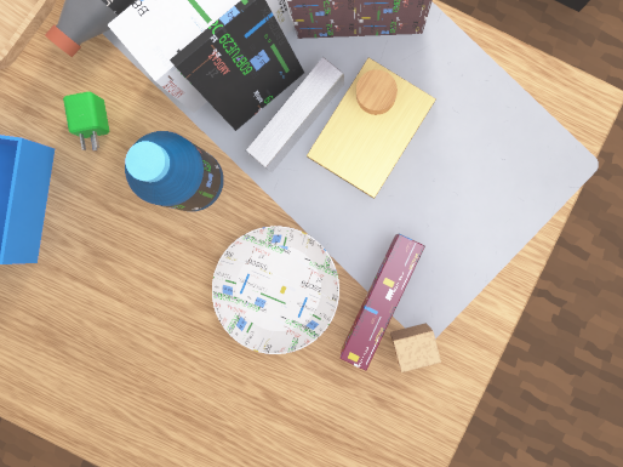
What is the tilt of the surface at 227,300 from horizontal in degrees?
~53 degrees
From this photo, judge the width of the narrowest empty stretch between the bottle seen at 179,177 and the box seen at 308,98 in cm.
~3.2 centimeters
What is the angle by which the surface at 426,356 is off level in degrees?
~0 degrees
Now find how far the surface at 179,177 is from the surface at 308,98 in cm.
~14.6 centimeters
